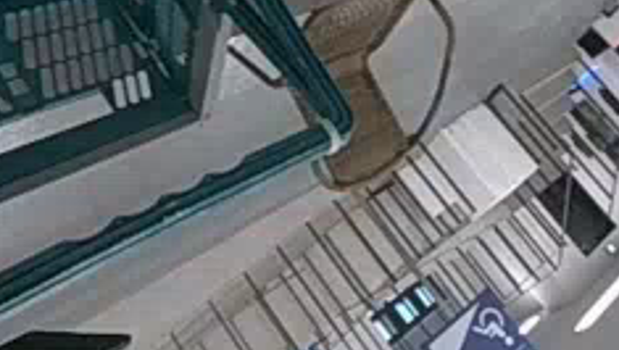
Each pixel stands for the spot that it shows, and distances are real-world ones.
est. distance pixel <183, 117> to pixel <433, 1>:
138.4 cm
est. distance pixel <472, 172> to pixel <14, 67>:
480.7 cm
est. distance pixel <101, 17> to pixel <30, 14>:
4.6 cm
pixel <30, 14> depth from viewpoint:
44.6 cm
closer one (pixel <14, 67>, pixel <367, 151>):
Pixel <14, 67>
